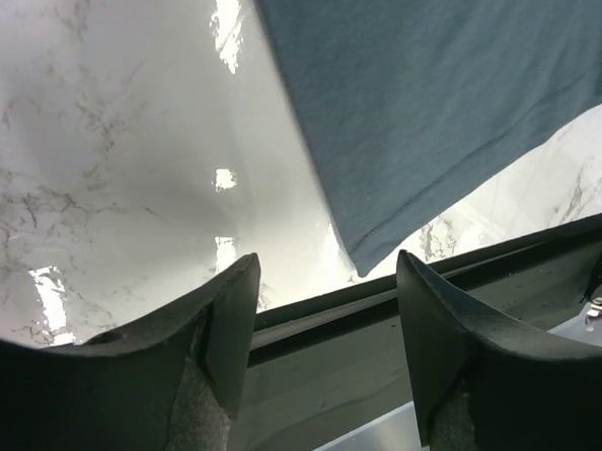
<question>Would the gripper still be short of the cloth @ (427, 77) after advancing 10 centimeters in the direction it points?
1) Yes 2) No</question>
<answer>2</answer>
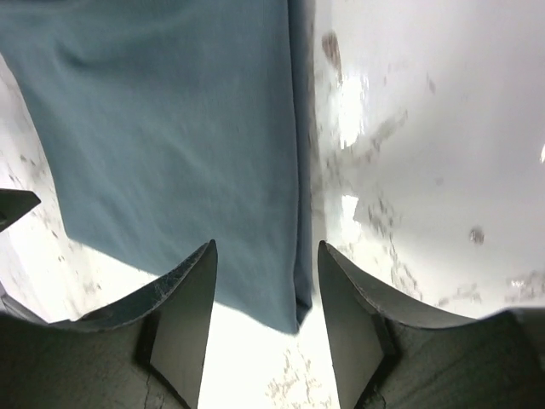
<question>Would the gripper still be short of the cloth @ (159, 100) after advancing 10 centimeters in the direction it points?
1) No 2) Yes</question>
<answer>1</answer>
